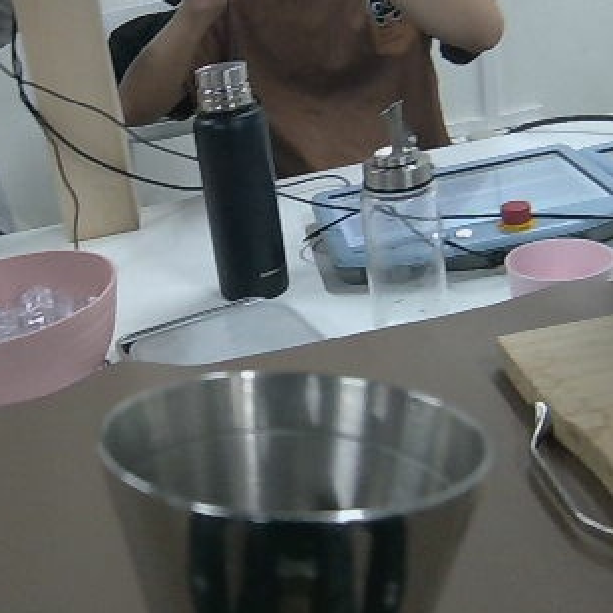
Teleop here, how wide is the black bottle at (229, 126) so I can set the jaws? Roughly is fine. Say it as you would aloud.

Sixty-four millimetres

I want to know how far the pink bowl at (30, 365) is from the camera. Roughly is fine. Say it as you would aloud.

Six hundred eighty-six millimetres

Looking at this picture, how long is the black bottle at (229, 126)? Roughly is fine. Say it as you would aloud.

Two hundred twenty millimetres

Give me the depth of the black bottle at (229, 126). Roughly is fine. Say it as you would aloud.

Eight hundred twenty-six millimetres

